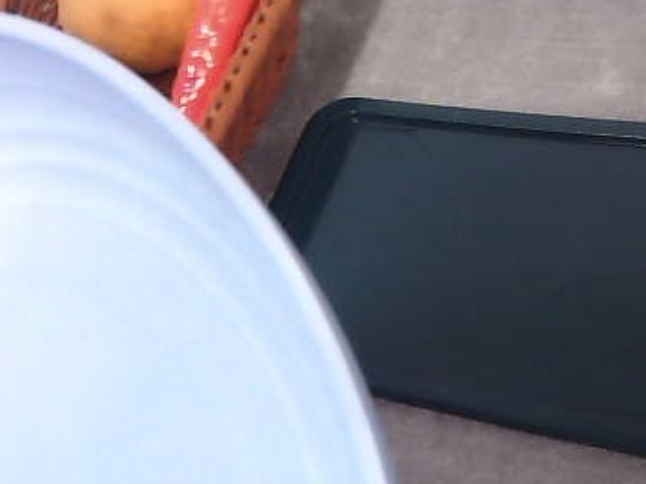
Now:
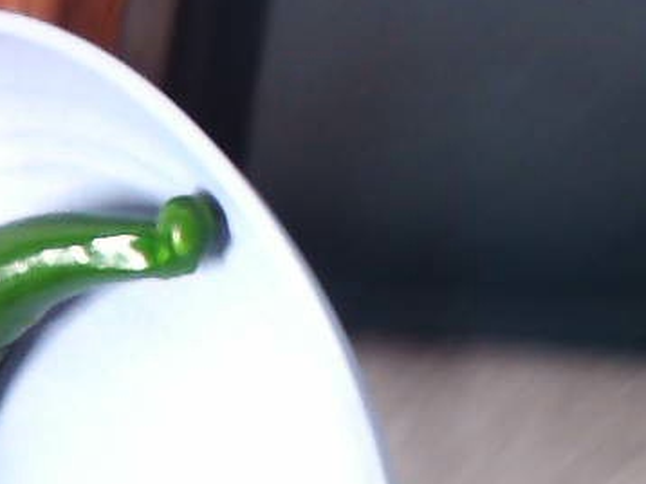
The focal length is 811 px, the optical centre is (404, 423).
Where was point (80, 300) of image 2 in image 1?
hidden
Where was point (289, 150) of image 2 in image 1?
[355, 270]
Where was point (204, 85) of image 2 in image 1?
[303, 218]
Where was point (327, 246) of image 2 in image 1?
[368, 332]
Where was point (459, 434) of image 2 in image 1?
[435, 467]
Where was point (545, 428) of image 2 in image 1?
[495, 471]
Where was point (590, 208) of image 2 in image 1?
[549, 343]
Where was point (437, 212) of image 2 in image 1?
[450, 326]
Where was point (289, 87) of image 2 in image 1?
[364, 233]
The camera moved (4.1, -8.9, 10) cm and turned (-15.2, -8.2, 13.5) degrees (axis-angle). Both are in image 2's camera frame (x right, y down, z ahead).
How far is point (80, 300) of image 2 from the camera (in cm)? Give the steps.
Same point in image 1: hidden, so can't triangulate
Estimated depth ≈ 16.6 cm
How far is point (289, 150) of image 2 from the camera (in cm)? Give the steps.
Same point in image 1: (355, 270)
Lens distortion: small
With the camera's turn undone = (355, 270) rotated by (15.2, 8.2, -13.5) degrees = (407, 35)
Parallax in x = 407 - 289 = 118 px
Pixels from centre = 407 - 404 = 3 px
Depth = (focal length × move right - pixels from centre × move ahead) / parallax = (811 × 4.1 - 3 × 10) / 118 = (3325.1 - 30) / 118 = 3295.1 / 118 = 27.9 cm
